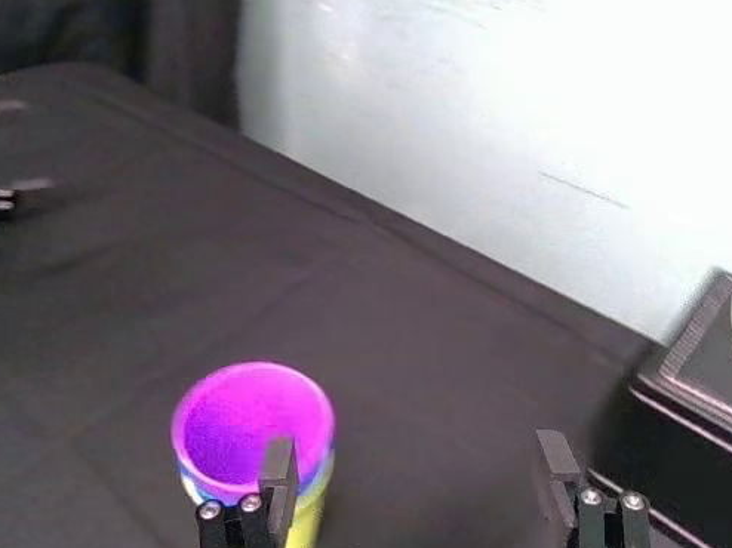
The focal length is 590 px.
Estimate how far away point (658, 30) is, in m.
0.576
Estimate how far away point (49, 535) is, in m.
0.305
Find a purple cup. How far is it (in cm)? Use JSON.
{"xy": [245, 406], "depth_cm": 27.5}
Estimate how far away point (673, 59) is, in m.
0.579
